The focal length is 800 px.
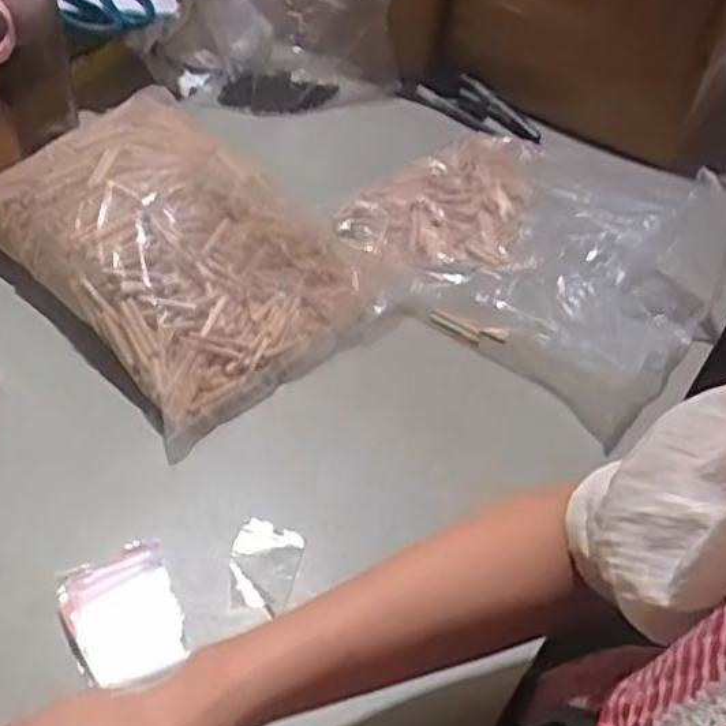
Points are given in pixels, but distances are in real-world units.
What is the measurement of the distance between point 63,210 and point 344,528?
364mm

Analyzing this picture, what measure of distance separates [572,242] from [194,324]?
1.170 ft

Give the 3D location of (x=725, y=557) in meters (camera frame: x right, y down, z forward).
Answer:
(0.136, 0.073, 0.310)

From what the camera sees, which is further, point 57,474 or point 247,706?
point 57,474

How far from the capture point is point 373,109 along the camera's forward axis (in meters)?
1.006

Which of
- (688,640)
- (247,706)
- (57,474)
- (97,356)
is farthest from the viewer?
(97,356)

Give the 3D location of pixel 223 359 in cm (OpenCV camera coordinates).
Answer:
(-11.4, -0.3, 65.0)

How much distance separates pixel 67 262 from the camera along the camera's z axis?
669 mm

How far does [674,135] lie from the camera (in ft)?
3.468

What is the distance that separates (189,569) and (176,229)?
0.955 feet

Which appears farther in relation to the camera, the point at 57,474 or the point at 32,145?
the point at 32,145

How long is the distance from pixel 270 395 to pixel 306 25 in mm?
556

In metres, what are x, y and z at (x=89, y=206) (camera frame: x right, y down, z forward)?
(-0.235, -0.134, 0.679)

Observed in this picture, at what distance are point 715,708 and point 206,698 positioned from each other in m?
0.238

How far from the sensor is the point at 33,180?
705 millimetres

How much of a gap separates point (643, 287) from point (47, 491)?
1.819ft

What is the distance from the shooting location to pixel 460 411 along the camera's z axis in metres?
0.703

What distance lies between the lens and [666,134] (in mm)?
1051

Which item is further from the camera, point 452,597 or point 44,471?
point 44,471

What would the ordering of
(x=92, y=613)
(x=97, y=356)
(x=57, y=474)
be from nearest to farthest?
(x=92, y=613)
(x=57, y=474)
(x=97, y=356)

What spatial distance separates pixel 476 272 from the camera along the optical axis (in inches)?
30.12

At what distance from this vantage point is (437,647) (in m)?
0.427

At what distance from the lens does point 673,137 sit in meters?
1.061
